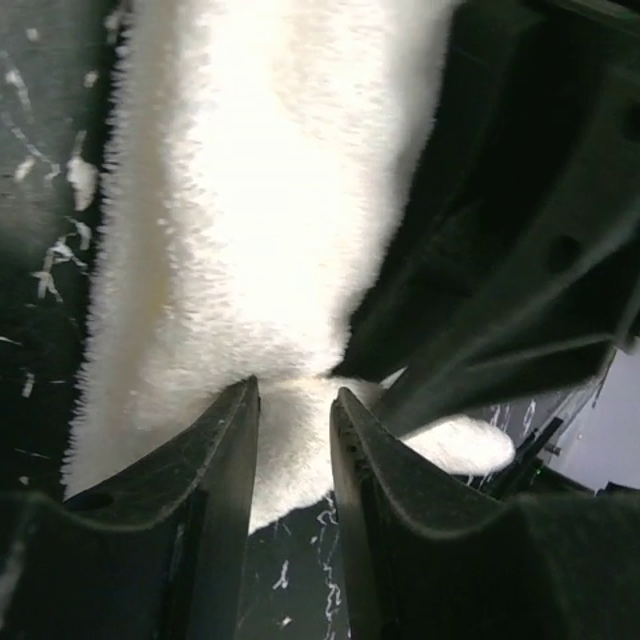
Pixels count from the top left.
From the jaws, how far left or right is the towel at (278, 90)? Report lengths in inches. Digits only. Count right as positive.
-0.1
